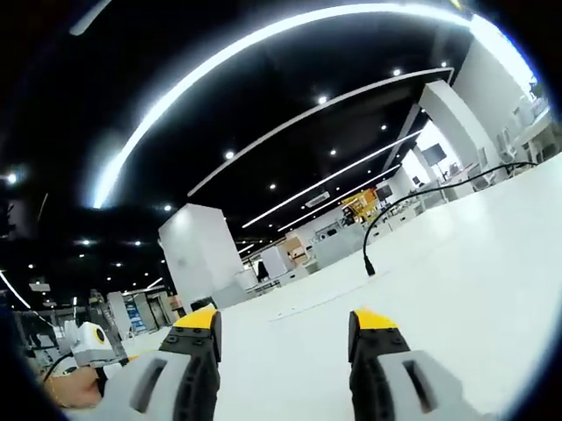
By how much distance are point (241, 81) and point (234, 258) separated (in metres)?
3.03

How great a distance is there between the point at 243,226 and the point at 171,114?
3.91m

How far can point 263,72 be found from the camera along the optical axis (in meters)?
1.74

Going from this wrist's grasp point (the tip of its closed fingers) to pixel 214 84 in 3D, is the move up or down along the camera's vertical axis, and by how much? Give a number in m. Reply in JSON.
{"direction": "up", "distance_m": 1.714}

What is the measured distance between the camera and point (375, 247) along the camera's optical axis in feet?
2.39

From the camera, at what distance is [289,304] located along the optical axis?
498 millimetres

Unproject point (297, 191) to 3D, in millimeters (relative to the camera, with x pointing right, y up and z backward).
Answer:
(391, 928, -5445)

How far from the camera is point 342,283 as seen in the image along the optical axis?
44.3 cm

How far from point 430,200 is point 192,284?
3.81 m

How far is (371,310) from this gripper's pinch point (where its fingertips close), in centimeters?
15.7

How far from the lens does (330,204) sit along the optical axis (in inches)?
216.02

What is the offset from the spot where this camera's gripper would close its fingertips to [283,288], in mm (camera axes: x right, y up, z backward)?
(-16, -299, -822)

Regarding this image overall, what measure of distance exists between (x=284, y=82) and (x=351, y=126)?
2123 mm

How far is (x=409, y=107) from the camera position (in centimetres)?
318.9

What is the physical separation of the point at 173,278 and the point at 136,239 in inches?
62.58

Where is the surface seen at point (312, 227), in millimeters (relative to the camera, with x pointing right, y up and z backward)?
(855, -145, -5611)

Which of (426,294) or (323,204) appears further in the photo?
(323,204)

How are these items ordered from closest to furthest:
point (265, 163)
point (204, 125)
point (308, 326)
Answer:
point (308, 326), point (204, 125), point (265, 163)

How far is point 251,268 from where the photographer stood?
2773 millimetres

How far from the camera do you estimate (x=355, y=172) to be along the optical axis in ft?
17.61

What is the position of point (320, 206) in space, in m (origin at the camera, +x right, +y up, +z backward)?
(1.074, 0.488, -5.457)

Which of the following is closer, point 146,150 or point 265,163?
point 146,150

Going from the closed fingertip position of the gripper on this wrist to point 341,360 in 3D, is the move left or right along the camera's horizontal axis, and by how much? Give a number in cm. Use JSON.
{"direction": "right", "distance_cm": 4.5}

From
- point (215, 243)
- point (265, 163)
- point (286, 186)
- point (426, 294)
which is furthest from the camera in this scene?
point (286, 186)

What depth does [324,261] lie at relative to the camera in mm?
1445

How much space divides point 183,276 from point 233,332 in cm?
297.4

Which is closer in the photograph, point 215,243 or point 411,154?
point 215,243
